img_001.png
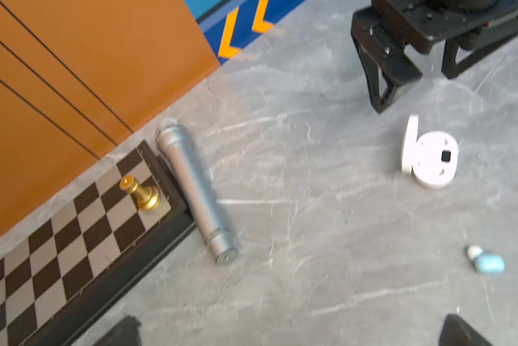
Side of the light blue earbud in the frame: right.
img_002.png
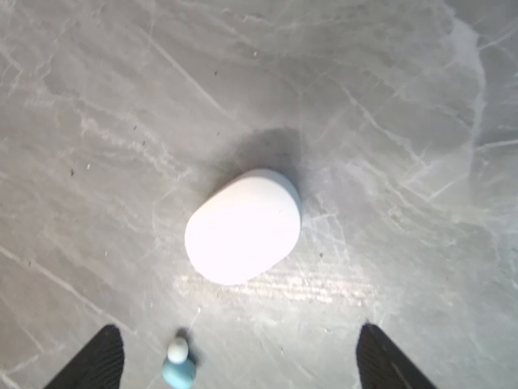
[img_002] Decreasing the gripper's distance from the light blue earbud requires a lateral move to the left.
